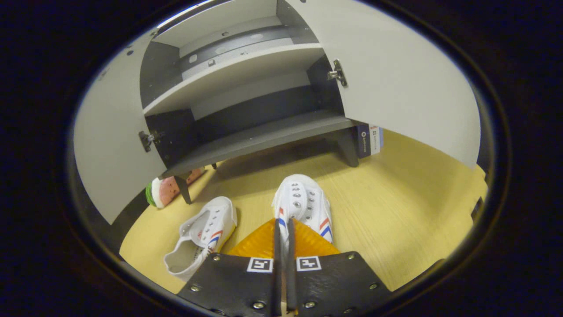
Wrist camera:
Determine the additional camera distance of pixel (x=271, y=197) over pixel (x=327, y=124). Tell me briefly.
4.1 centimeters, approximately.

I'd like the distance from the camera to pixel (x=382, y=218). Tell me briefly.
Around 15.7 centimeters.

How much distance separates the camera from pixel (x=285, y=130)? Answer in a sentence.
That's 27.8 centimeters.

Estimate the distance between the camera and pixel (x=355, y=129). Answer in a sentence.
It's roughly 29.3 centimeters from the lens.

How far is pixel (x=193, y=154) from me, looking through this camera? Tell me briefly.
Around 34.2 centimeters.

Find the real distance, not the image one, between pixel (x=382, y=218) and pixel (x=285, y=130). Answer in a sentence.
They're about 25.1 centimeters apart.

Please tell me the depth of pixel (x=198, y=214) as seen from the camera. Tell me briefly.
Somewhere near 20.0 centimeters.

